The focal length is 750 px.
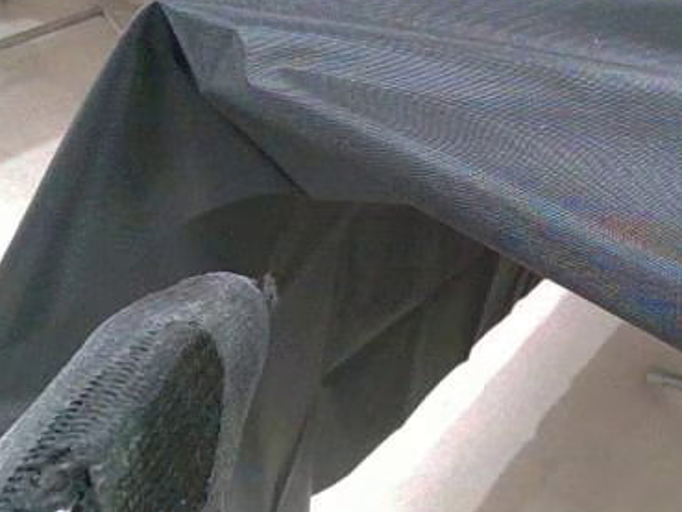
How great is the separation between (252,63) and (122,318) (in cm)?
11.8

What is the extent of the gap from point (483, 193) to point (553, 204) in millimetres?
15

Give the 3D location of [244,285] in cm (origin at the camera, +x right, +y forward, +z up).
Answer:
(-1.2, 10.1, -0.4)

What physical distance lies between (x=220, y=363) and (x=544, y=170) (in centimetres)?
9.3

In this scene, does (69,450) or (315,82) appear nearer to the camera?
(69,450)

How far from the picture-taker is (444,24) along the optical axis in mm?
193

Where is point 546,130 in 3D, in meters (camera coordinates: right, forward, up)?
(0.047, 0.163, 0.028)

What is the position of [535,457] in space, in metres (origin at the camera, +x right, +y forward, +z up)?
(0.229, 0.868, -0.237)

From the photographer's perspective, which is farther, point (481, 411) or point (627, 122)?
point (481, 411)

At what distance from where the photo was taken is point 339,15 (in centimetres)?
19.9

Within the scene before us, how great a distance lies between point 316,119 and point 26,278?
128 mm

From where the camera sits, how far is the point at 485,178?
154 mm

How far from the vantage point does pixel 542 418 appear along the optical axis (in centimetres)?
89.5

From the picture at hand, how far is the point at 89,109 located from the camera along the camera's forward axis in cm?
22.5

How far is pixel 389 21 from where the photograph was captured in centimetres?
19.6

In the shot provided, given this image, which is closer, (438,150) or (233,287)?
(233,287)

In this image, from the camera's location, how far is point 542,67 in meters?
0.179

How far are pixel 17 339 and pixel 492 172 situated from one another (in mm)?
181

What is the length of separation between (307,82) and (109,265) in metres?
0.110

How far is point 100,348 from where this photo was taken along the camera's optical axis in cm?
7.9

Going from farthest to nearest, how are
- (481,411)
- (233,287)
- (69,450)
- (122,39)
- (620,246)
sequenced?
(481,411), (122,39), (620,246), (233,287), (69,450)

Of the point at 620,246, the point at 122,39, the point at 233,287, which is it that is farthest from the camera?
the point at 122,39

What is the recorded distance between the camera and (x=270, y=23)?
0.198 metres
